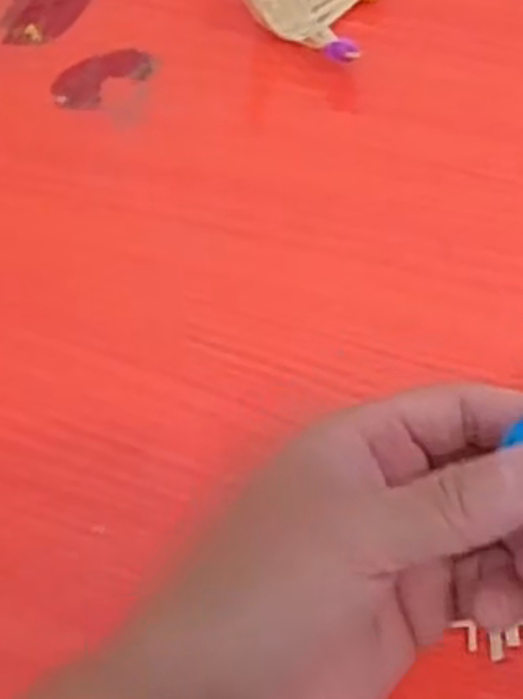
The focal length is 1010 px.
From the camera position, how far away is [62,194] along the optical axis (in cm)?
49.7

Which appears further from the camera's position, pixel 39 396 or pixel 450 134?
pixel 450 134

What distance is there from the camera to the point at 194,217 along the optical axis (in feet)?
1.582

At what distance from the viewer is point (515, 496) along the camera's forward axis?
26.2cm

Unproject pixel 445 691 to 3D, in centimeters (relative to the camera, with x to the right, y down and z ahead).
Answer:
(6.4, 11.8, 36.4)

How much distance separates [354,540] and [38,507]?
18.7cm

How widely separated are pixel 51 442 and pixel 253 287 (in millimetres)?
109

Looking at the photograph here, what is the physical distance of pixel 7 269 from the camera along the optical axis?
1.560ft

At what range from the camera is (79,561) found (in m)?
0.397

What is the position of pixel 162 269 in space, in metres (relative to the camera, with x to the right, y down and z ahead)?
(-0.046, -0.038, 0.468)

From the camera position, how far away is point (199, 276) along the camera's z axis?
46.4 cm

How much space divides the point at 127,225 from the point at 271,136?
0.087 metres

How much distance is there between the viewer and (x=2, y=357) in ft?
1.483

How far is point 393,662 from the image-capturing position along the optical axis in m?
0.306

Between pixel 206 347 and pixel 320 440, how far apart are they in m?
0.157

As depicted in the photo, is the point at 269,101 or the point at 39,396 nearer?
the point at 39,396

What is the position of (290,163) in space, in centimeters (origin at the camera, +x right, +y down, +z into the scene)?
(1.5, -9.3, 49.4)

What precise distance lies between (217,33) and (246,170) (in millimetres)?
97

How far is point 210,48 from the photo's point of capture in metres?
0.534

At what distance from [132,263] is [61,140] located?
8.8cm
